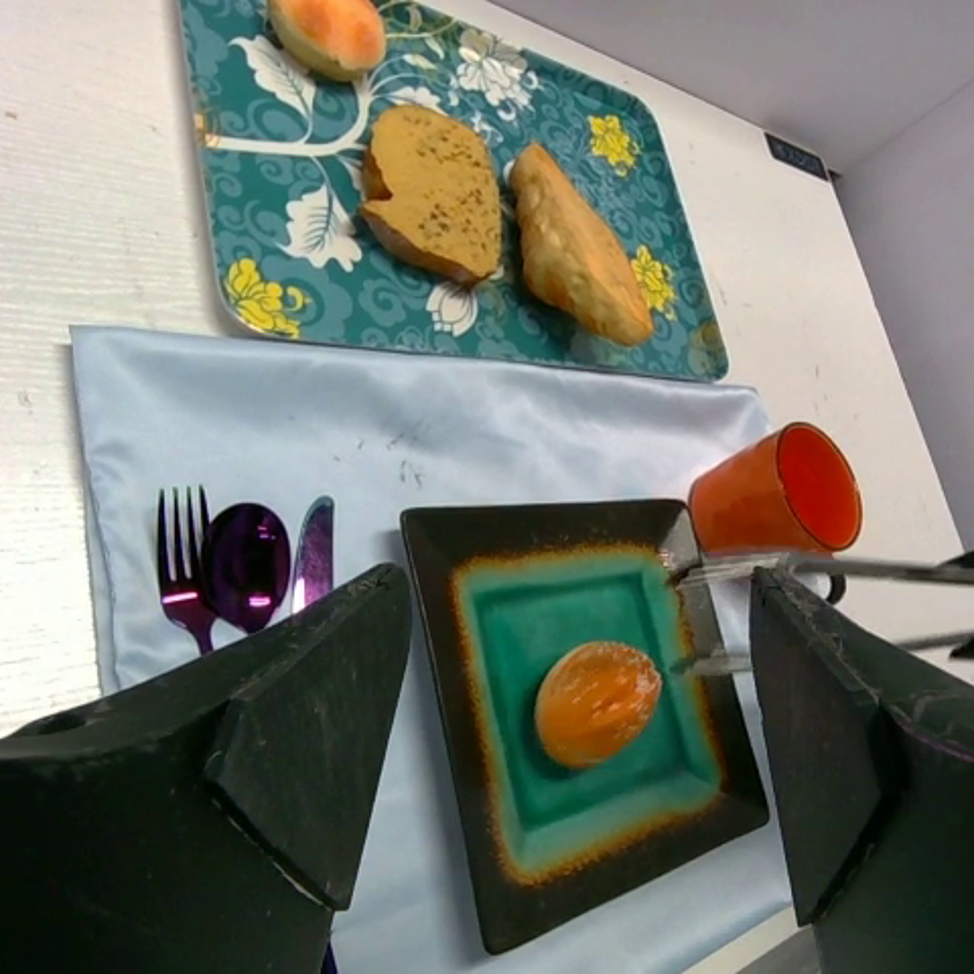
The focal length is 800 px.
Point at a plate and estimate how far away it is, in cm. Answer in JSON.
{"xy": [520, 583], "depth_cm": 43.6}
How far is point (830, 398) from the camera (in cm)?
74.5
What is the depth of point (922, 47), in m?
0.785
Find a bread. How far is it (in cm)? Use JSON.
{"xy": [577, 272], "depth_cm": 48.5}
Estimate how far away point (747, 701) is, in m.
0.526
